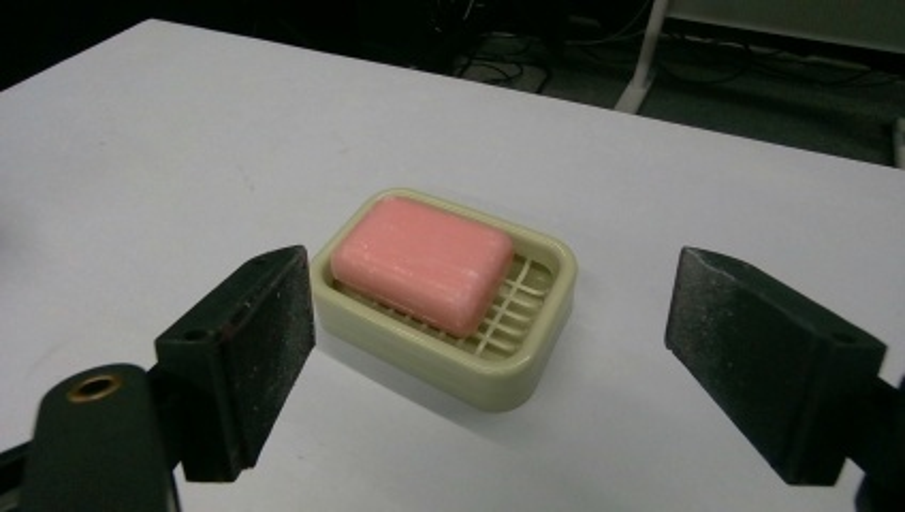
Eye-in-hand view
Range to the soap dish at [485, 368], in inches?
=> Its depth is about 7.5 inches.
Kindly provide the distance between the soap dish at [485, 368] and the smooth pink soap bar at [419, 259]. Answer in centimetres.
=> My estimate is 5.8 centimetres.
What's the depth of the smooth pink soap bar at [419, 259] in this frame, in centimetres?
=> The depth is 21.5 centimetres.
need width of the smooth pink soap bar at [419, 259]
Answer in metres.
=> Approximately 0.053 metres.
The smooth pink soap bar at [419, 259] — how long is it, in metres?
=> It's 0.075 metres long.
